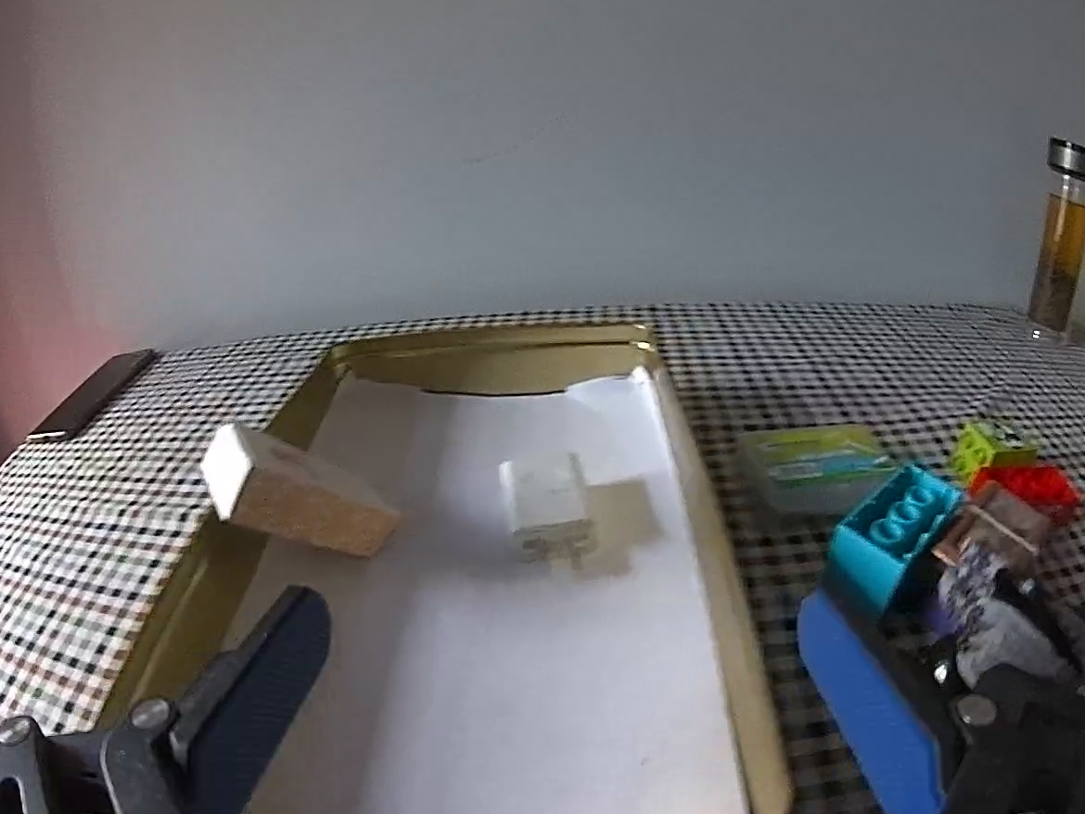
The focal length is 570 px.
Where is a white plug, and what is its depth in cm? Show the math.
Pixel: (544, 496)
Opposite edges: (537, 456), (556, 555)
Apparent size = √((556 − 537)² + (555 − 456)²) = 101 px
True size ≈ 4.6 cm
Depth = focal length × true size ÷ apparent size = 570 × 4.6 ÷ 101 = 26.0 cm
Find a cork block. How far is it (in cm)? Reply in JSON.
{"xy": [272, 488], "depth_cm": 18.5}
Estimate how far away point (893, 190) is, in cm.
44.2
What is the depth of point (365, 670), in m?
0.185
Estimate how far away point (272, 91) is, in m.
0.390
